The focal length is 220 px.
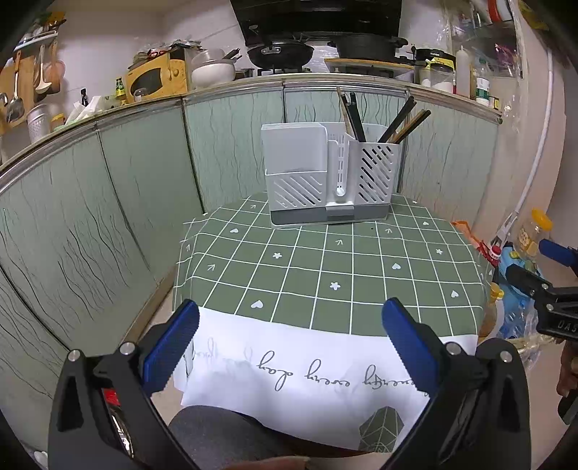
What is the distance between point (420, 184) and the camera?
0.746 m

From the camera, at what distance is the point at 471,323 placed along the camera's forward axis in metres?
0.218

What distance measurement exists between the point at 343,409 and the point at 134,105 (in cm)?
91.3

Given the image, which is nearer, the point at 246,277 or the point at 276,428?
the point at 276,428

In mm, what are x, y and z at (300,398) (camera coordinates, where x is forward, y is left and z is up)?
(183, -11, -158)

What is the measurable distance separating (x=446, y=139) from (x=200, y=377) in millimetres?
961

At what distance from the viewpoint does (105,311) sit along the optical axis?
1.652 feet

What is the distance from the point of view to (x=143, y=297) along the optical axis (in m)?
0.693

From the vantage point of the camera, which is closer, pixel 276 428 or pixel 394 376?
pixel 276 428

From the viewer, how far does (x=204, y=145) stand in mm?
852

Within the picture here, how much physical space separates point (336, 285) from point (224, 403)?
0.211 meters

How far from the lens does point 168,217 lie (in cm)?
82.2

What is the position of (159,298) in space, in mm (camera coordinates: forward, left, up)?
(788, 539, -237)

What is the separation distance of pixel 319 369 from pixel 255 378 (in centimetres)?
6.8

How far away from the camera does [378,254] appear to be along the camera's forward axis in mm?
346

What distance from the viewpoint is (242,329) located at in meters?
0.250

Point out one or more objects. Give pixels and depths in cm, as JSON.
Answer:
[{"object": "green checked cloth", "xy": [325, 267], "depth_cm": 33.0}, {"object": "white slotted utensil holder", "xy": [327, 177], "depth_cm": 36.8}]

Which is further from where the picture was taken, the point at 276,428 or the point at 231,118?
the point at 231,118
